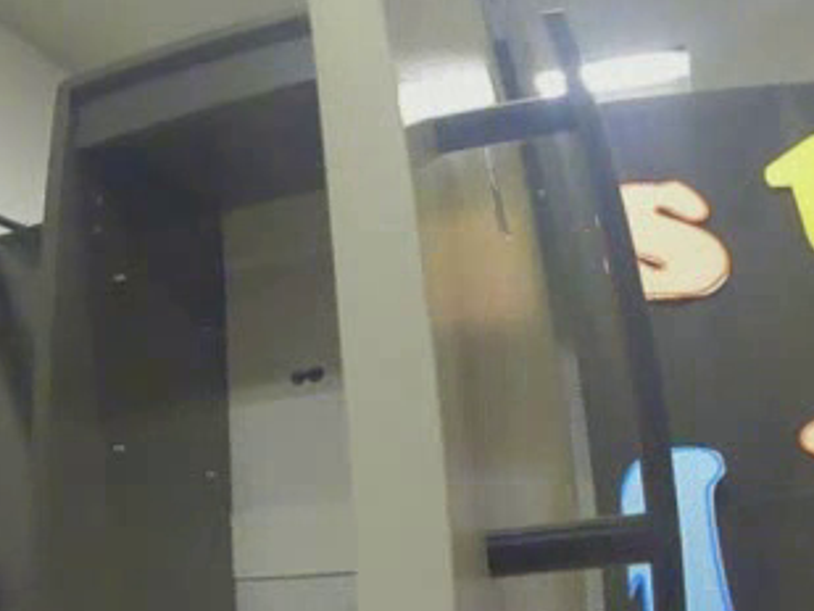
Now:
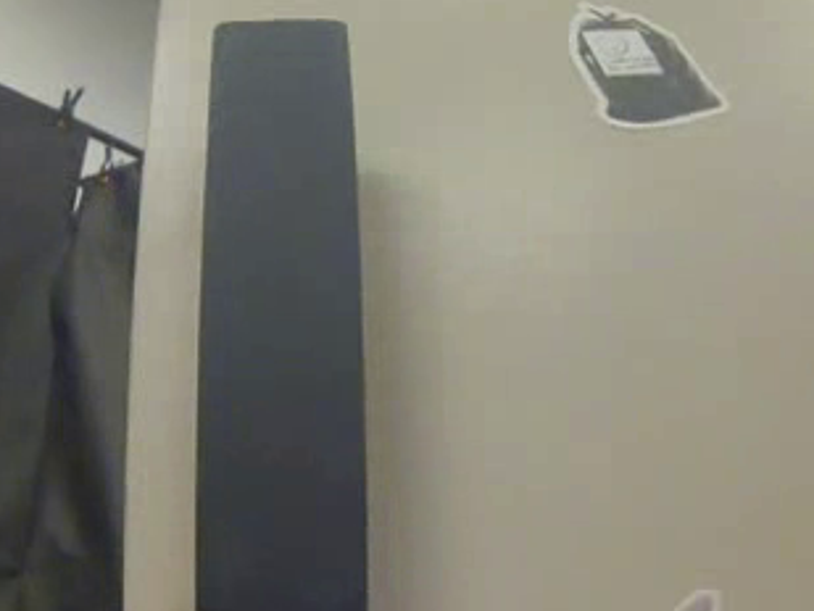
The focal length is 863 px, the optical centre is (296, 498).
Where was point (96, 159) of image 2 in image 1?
out of view
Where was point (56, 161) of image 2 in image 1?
out of view
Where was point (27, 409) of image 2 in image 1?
out of view
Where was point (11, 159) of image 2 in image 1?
out of view
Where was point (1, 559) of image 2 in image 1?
out of view
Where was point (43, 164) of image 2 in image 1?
out of view
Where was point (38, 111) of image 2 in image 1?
out of view
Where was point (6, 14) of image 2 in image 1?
out of view
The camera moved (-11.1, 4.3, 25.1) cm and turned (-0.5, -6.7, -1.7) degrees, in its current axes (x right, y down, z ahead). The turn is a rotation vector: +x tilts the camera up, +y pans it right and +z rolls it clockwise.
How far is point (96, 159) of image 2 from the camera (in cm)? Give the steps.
Match in image 1: out of view, so can't triangulate
Depth ≈ 145.9 cm
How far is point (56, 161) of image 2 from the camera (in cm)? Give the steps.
Match in image 1: out of view, so can't triangulate
Depth ≈ 135.8 cm
